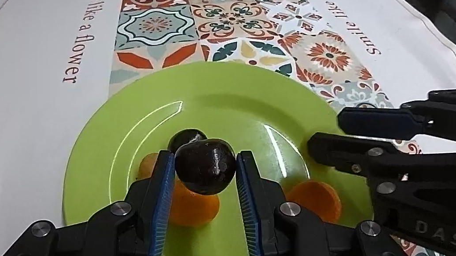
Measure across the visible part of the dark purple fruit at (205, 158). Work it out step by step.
Physical size: about 2.6 cm
Opposite edges: (205, 138), (205, 195)
Apparent size = 195 - 138 = 57 px
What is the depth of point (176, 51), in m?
0.295
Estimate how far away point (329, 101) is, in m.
0.248
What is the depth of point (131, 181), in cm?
17.9
